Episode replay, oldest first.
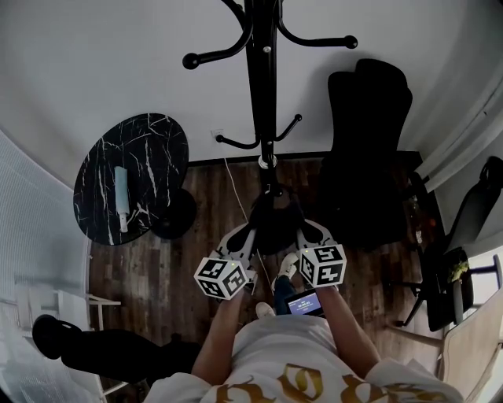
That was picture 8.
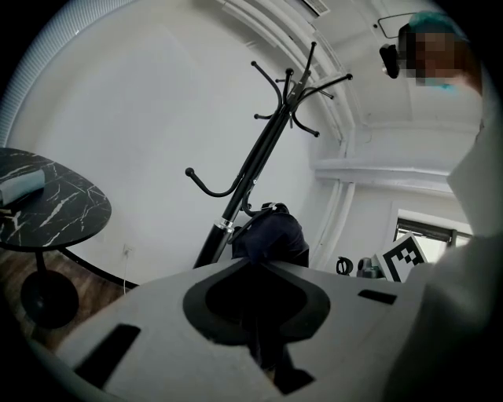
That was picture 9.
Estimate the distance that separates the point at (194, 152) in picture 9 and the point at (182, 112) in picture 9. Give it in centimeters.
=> 31.6 cm
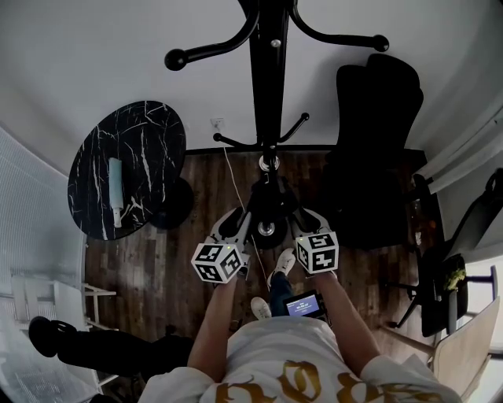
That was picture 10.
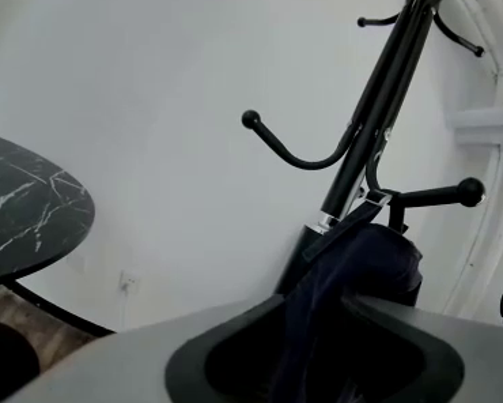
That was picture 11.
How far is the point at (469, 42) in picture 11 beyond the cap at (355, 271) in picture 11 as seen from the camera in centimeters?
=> 6.9 cm
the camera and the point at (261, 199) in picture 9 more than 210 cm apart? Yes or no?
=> no
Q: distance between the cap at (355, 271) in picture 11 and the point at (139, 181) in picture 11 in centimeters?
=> 83.7 cm
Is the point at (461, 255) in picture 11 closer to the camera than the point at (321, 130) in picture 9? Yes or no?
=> yes
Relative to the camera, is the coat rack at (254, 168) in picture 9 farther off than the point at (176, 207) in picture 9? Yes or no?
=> no
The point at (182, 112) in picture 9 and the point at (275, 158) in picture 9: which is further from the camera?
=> the point at (275, 158) in picture 9
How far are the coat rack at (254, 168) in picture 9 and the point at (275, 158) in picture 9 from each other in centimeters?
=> 96.6 cm
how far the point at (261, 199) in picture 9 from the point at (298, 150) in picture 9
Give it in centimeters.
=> 78.2 cm
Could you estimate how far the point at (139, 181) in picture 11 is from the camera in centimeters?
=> 77.1 cm
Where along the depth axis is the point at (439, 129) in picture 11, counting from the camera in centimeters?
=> 96.0 cm
